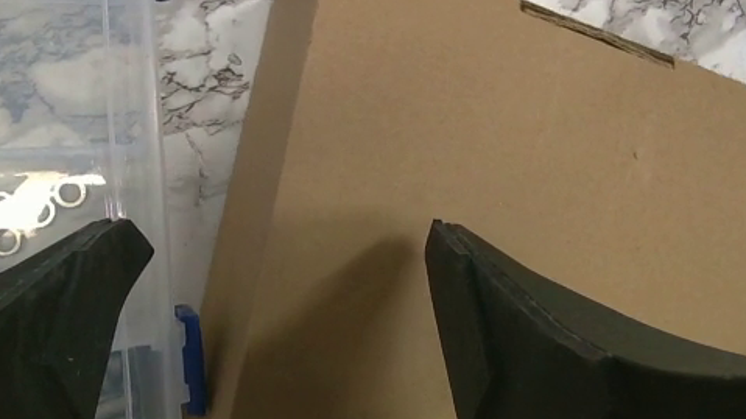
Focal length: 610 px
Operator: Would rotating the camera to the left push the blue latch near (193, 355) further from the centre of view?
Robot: No.
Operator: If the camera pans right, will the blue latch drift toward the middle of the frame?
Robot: No.
